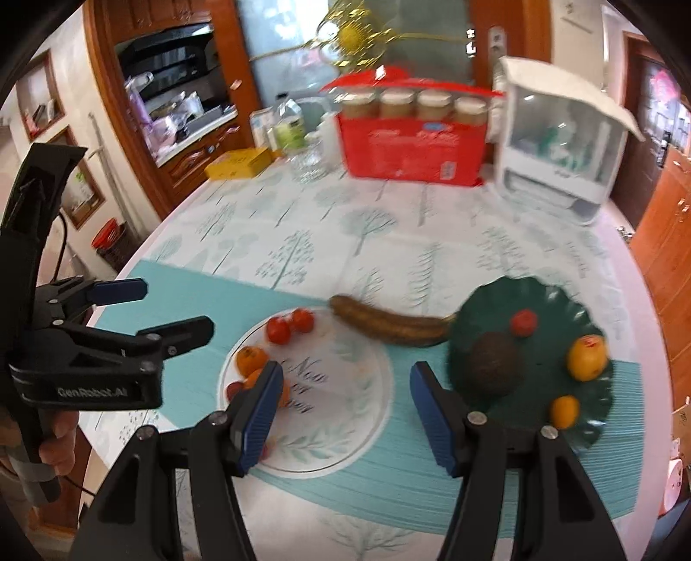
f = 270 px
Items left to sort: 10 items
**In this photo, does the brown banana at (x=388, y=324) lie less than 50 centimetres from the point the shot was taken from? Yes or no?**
yes

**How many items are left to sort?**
There are 10 items left to sort.

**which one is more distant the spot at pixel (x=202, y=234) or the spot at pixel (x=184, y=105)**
The spot at pixel (x=184, y=105) is further.

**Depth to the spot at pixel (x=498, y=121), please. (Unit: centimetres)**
It's roughly 38.4 centimetres from the lens.

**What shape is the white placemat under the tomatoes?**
Round

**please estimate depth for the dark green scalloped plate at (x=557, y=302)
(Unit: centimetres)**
The depth is 26.9 centimetres.

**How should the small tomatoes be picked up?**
Gently, without squeezing hard

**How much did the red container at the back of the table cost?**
I can't tell its price from the photo.

